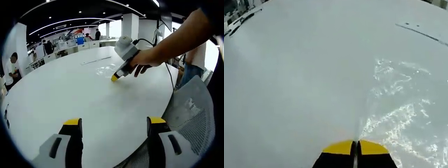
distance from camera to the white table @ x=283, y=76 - 20.9 centimeters
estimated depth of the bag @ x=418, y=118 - 13.2 centimeters
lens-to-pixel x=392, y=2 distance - 47.0 centimeters
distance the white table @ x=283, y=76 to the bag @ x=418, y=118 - 22.2 centimeters
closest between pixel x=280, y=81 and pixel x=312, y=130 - pixel x=312, y=130
